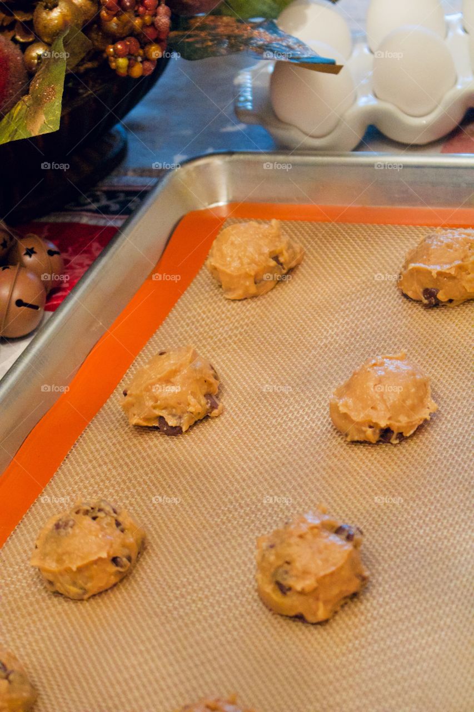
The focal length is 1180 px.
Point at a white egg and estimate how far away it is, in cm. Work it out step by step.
Pixel: (312, 94)
Endpoints: (270, 94), (355, 94)
Span in pixels = 355 - 270 = 85 px
Real span ≈ 4.3 cm
Depth = focal length × real span / span in pixels = 1180 × 4.3 / 85 = 59.7 cm
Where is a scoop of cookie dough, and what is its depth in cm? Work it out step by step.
Pixel: (309, 566)
Endpoints: (263, 599), (360, 532)
Span in pixels = √((360 - 263)² + (599 - 532)²) = 118 px
Real span ≈ 4.5 cm
Depth = focal length × real span / span in pixels = 1180 × 4.5 / 118 = 45.0 cm
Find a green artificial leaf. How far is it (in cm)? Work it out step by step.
Pixel: (242, 40)
Endpoints: (172, 32), (340, 68)
Span in pixels = √((340 - 172)² + (68 - 32)²) = 172 px
Real span ≈ 8.1 cm
Depth = focal length × real span / span in pixels = 1180 × 8.1 / 172 = 55.6 cm
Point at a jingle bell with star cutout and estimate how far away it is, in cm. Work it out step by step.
Pixel: (38, 259)
Endpoints: (15, 239), (60, 277)
Span in pixels = √((60 - 15)² + (277 - 239)²) = 59 px
Real span ≈ 2.8 cm
Depth = focal length × real span / span in pixels = 1180 × 2.8 / 59 = 56.0 cm
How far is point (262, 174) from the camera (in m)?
0.588
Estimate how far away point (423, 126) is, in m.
0.613
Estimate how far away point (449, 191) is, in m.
0.568
